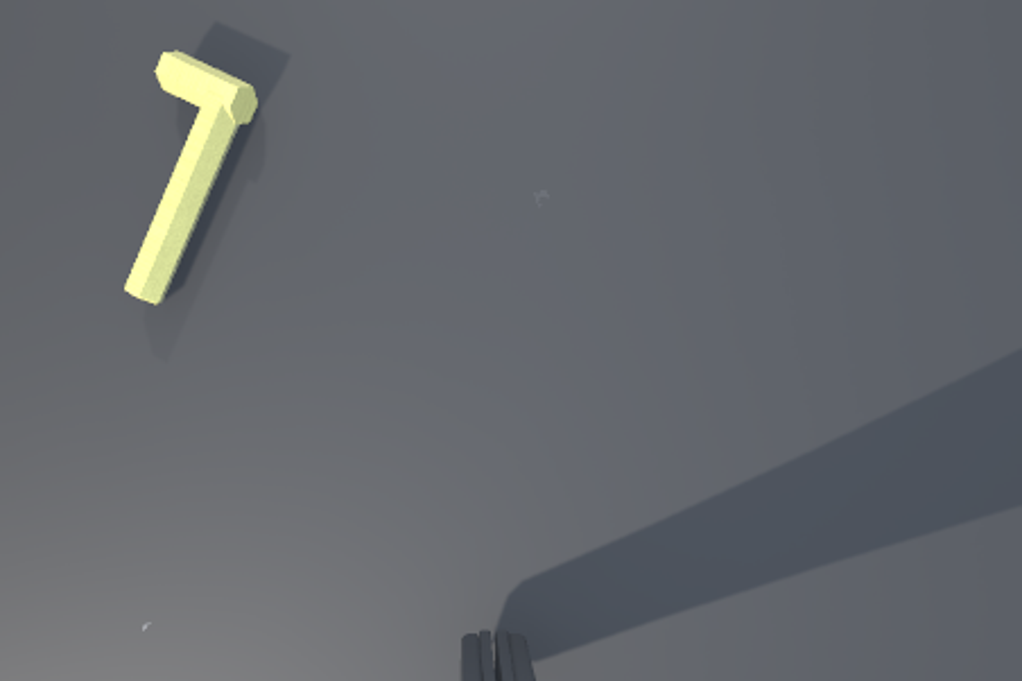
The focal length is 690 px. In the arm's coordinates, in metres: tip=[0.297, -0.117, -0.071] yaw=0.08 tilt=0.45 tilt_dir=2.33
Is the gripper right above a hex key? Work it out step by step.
Hex key: pixel (195, 166)
Where the gripper would land: (496, 644)
Gap right in the image ≈ -0.061 m
Gap up in the image ≈ 0.094 m
Image right, in the arm's axes = (cos(yaw), sin(yaw)) = (cos(0.08), sin(0.08)) = (0.997, 0.080)
Image up, in the arm's axes = (-sin(yaw), cos(yaw)) = (-0.080, 0.997)
Move = gap right * image right + gap up * image up = -0.061 * (0.997, 0.080) + 0.094 * (-0.080, 0.997) = (-0.068, 0.089) m
Target = tip + move = (0.297, -0.117) + (-0.068, 0.089) = (0.229, -0.028) m
Length of the move = sqrt((-0.068)^2 + 0.089^2) = 0.112 m
Lined up (within 0.02 m)? 0.112 >= 0.02, so no
